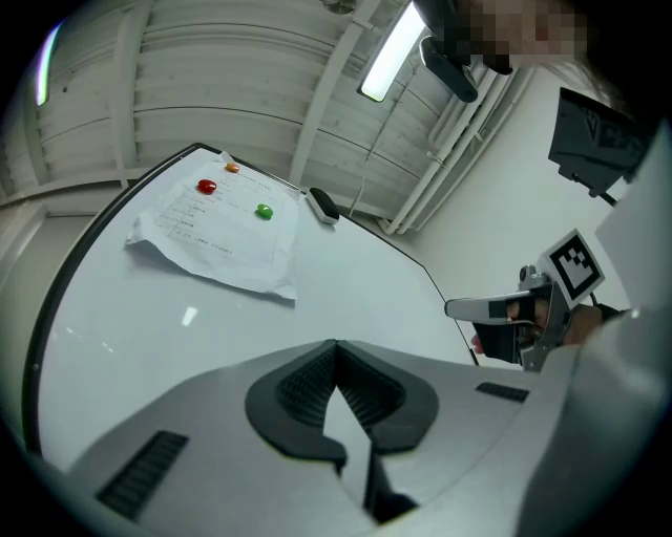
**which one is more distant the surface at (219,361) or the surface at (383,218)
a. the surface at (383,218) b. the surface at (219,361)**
a.

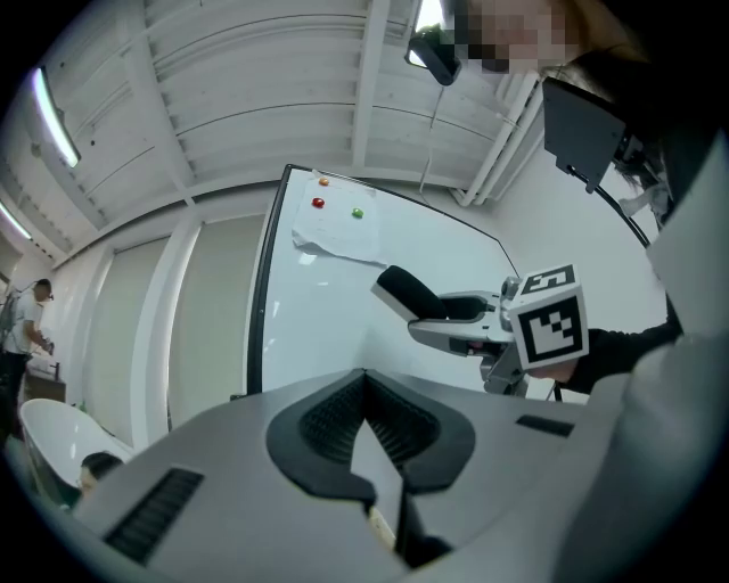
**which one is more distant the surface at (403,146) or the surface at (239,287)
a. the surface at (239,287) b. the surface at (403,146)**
b.

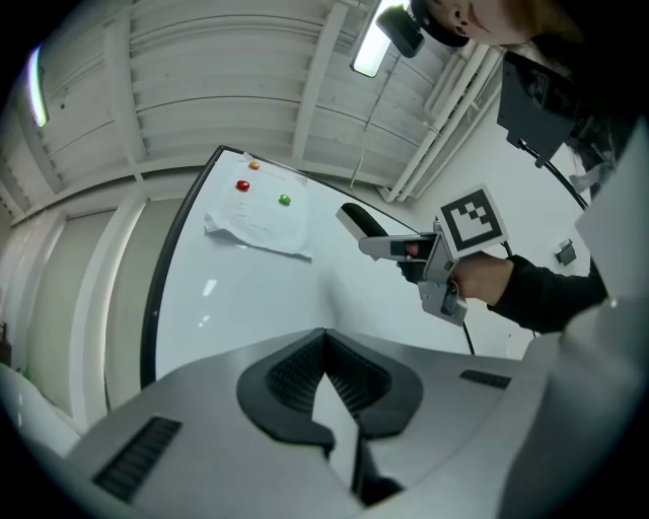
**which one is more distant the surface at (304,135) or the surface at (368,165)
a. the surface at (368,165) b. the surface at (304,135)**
a.

